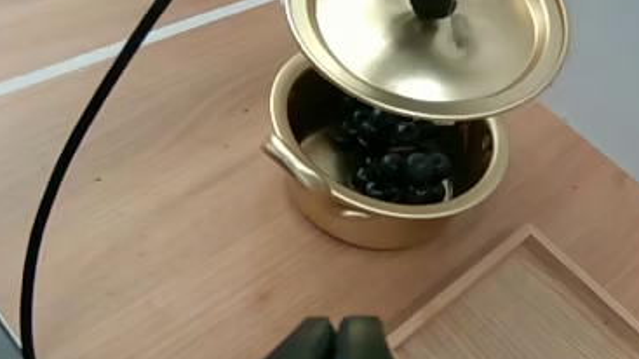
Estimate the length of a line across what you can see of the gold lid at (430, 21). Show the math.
True span ~ 16.7 cm
Edge pixels: (288, 12), (566, 31)
Span in pixels = sqrt((566 - 288)**2 + (31 - 12)**2) = 279 px
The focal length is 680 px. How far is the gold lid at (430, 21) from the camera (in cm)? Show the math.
Distance = focal length * true span / span in pixels = 680 * 16.7 / 279 = 40.7 cm
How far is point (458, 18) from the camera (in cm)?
41.5
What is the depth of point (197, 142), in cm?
48.9
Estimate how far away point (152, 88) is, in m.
0.509
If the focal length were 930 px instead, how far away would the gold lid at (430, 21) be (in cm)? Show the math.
Distance = focal length * true span / span in pixels = 930 * 16.7 / 279 = 55.7 cm
